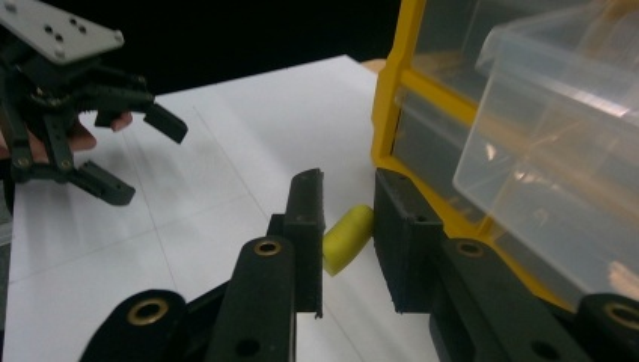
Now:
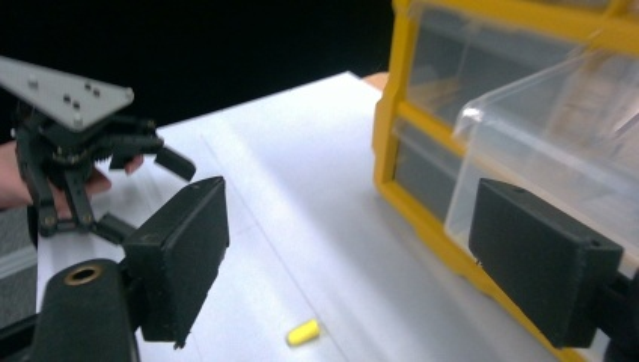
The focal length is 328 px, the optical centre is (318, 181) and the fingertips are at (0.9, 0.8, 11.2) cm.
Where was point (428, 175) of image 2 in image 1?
[428, 150]
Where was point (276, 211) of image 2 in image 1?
[270, 182]
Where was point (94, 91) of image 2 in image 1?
[79, 27]
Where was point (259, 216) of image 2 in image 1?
[252, 186]
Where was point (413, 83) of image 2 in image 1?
[418, 52]
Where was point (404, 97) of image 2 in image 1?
[409, 64]
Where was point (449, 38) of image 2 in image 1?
[459, 1]
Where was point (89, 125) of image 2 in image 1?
[73, 61]
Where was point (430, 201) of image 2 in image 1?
[429, 176]
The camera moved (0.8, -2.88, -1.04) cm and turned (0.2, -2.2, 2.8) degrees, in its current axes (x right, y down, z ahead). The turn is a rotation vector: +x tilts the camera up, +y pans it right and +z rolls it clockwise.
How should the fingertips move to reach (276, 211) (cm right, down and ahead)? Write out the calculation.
In image 1: (270, 182)
Lens distortion: small
Without the rotation = (270, 182) rotated by (-0.2, 2.2, -2.8) degrees = (283, 185)
Disparity in y = 185 - 211 = -26 px
Pixels from centre = 185 - 181 = 4 px
Depth = (focal length * move down - pixels from centre * move ahead) / disparity = (328 * (-2.88) - 4 * (-1.04)) / (-26) = (-944.64 - (-4.16)) / (-26) = -940.48 / (-26) = 36.2 cm
Right of the camera = (x - centre x) * depth / focal length = (276 - 318) * 36.2 / 328 = -4.6 cm
Down from the camera = (y - centre y) * depth / focal length = (211 - 181) * 36.2 / 328 = 3.3 cm
Offset = (right, down, depth) - fingertips = (-4.6, 3.3, 36.2) - (0.9, 0.8, 11.2) = (-5.5, 2.5, 25.0) cm
Would the fingertips close on that exact spot? no
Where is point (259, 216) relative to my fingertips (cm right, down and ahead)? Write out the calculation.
In image 1: (252, 186)
Lens distortion: small
Without the rotation = (252, 186) rotated by (-0.2, 2.2, -2.8) degrees = (265, 190)
Disparity in y = 190 - 216 = -26 px
Pixels from centre = 190 - 181 = 9 px
Depth = (focal length * move down - pixels from centre * move ahead) / disparity = (328 * (-2.88) - 9 * (-1.04)) / (-26) = (-944.64 - (-9.36)) / (-26) = -935.28 / (-26) = 36.0 cm
Right of the camera = (x - centre x) * depth / focal length = (259 - 318) * 36.0 / 328 = -6.5 cm
Down from the camera = (y - centre y) * depth / focal length = (216 - 181) * 36.0 / 328 = 3.8 cm
Offset = (right, down, depth) - fingertips = (-6.5, 3.8, 36.0) - (0.9, 0.8, 11.2) = (-7.4, 3.0, 24.8) cm
Would the fingertips close on that exact spot? no
